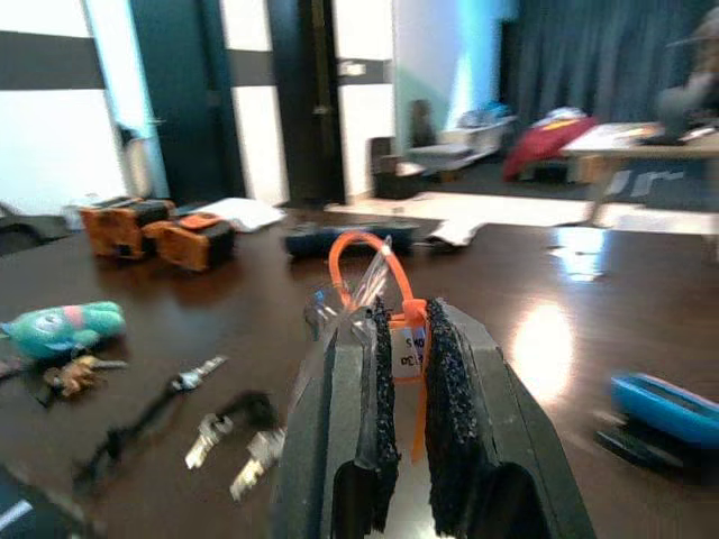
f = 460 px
Question: What's the depth of the spot at pixel 274,435 in this frame in centimetres? Number only.
Answer: 30.4

Question: farther from camera: the spot at pixel 116,468 or the spot at pixel 509,468?
Answer: spot at pixel 116,468

Question: Distance of the spot at pixel 509,468 relative to the spot at pixel 690,456 in centimetres? Number only.
Answer: 26.5

Question: what is the distance from camera to the spot at pixel 126,349 minus the distance to the spot at pixel 690,456
Answer in centimetres. Number only.
Answer: 17.5

Question: which one is more distant the spot at pixel 540,500 or the spot at pixel 566,410
Answer: spot at pixel 566,410

Question: distance the spot at pixel 274,435 and the spot at pixel 116,468
Answer in centimetres. Number only.
Answer: 9.9

